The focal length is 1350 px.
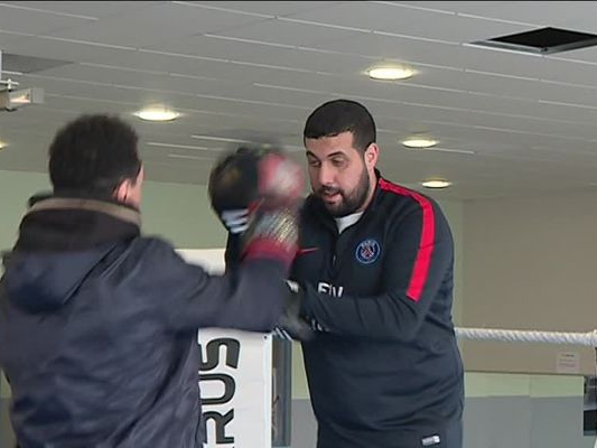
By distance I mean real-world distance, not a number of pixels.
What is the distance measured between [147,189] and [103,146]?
25.5ft

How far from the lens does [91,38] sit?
5.10 meters

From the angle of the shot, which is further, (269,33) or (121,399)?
(269,33)

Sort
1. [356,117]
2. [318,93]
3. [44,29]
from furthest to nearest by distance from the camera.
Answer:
1. [318,93]
2. [44,29]
3. [356,117]

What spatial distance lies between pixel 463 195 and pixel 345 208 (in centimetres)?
856

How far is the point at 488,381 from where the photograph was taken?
11.6 m

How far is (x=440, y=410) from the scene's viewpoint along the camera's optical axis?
9.37 feet

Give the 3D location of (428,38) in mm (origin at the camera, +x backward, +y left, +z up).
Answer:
(-5051, -485, 692)

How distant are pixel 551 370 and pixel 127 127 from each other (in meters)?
9.18

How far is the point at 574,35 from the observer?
16.5ft

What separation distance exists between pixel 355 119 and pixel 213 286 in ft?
2.22

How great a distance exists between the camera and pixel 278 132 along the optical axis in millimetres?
7658

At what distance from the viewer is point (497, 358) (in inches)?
448

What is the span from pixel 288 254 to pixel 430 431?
2.18 ft

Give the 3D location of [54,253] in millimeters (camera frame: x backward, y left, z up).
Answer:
(-2209, 397, -48)

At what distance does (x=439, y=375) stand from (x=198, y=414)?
62cm

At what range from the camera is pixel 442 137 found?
7825 millimetres

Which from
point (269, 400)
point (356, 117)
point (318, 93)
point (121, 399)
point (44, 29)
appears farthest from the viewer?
point (318, 93)

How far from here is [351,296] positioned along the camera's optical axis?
9.01 feet

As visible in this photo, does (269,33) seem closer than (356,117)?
No

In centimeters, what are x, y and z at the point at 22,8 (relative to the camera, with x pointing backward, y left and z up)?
(-425, 86, 68)

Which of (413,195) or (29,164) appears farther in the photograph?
(29,164)

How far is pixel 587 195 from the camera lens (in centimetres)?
1079
